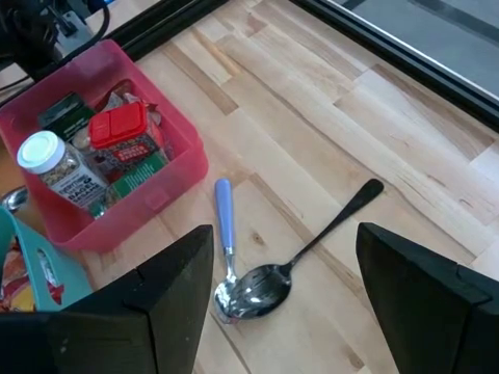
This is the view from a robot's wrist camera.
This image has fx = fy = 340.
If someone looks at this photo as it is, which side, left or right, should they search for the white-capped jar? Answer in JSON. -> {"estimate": "left"}
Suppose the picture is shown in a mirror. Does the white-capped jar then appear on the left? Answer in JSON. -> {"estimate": "no"}
